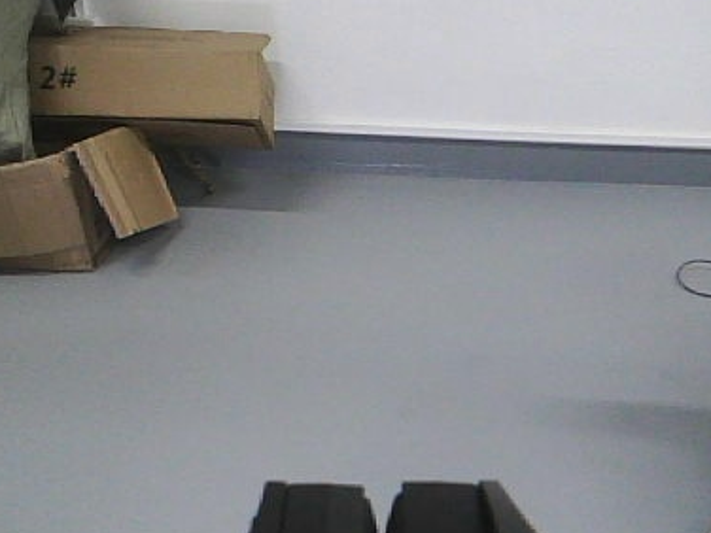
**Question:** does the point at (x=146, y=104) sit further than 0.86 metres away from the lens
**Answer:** Yes.

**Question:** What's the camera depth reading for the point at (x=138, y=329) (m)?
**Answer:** The camera is 1.81 metres from the point at (x=138, y=329).

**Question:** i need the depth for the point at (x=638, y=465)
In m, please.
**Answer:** Depth: 1.47 metres.

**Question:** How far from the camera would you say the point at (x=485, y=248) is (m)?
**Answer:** Depth: 2.10 metres.

